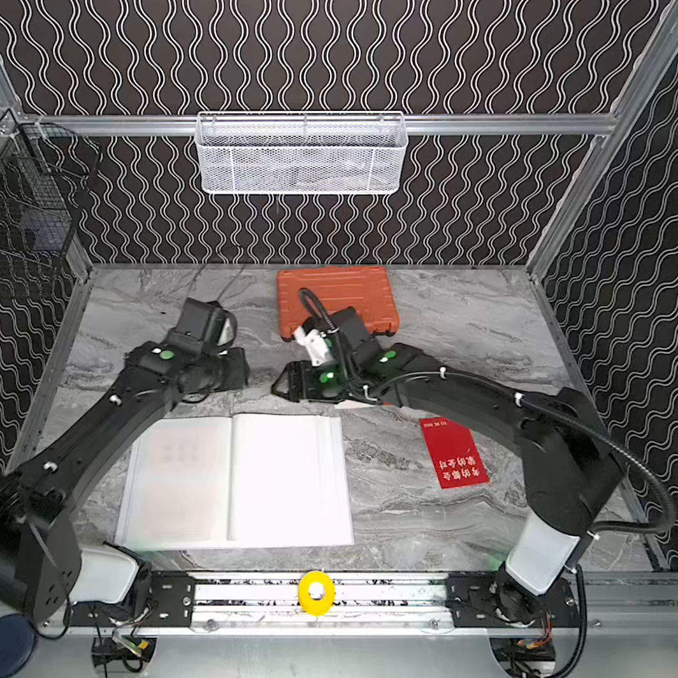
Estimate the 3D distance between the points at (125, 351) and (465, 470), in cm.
75.8
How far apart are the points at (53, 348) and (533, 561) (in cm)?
104.9
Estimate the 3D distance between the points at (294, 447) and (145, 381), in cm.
44.0
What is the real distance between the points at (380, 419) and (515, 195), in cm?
61.7
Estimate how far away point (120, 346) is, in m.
1.080
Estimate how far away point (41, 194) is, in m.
1.049
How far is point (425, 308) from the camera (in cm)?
114.4
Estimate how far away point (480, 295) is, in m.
1.180
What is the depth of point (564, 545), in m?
0.542
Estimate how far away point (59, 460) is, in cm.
45.8
